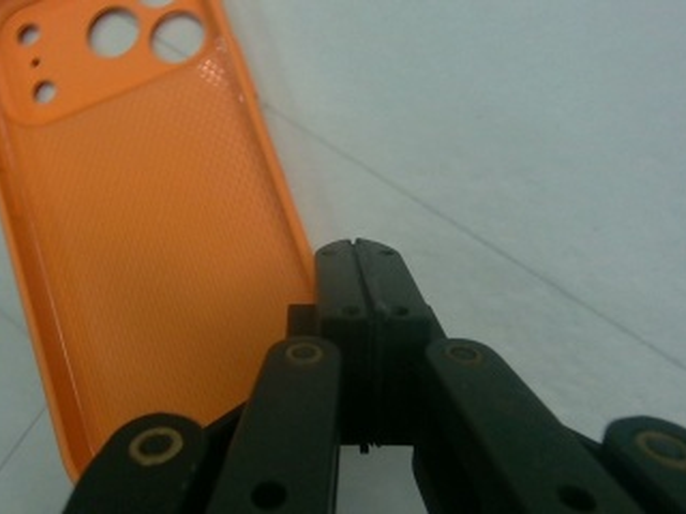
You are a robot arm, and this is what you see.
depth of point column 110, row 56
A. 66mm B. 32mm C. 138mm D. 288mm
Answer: C. 138mm
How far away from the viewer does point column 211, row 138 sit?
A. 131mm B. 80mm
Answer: A. 131mm
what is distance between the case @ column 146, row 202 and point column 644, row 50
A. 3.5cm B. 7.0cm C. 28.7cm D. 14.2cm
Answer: D. 14.2cm
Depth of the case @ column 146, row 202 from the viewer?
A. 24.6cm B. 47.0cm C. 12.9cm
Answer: C. 12.9cm
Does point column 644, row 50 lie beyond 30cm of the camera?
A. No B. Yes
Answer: A. No
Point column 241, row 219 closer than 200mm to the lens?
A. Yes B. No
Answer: A. Yes
